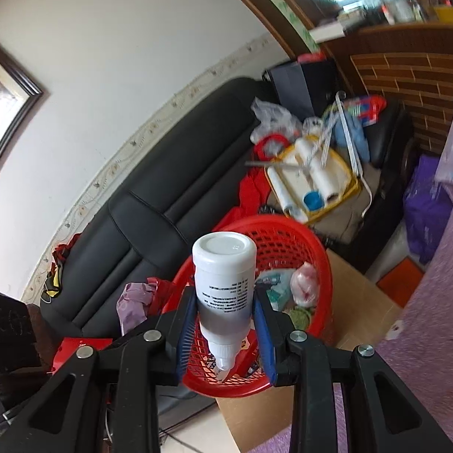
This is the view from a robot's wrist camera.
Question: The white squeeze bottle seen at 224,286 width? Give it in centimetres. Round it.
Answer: Roughly 3 cm.

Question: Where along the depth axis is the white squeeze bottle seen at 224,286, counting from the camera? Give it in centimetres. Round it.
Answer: Maybe 10 cm.

